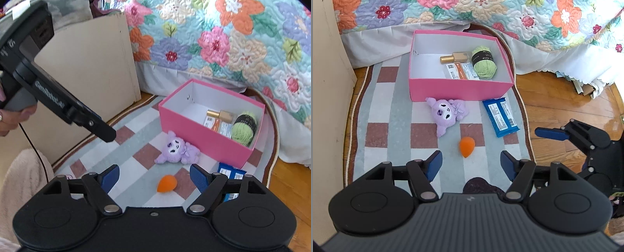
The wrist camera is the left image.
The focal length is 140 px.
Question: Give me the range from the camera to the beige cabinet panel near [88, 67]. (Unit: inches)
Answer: 15.5 inches.

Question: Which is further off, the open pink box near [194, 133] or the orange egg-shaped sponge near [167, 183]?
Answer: The open pink box.

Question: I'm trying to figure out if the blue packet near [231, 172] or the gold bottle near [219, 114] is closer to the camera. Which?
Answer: The blue packet.

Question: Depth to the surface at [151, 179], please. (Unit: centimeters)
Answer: 37.6 centimeters.

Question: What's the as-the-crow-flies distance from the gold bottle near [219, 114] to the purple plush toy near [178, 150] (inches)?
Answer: 8.4 inches.

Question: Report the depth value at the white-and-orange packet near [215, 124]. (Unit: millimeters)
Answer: 435 millimeters.

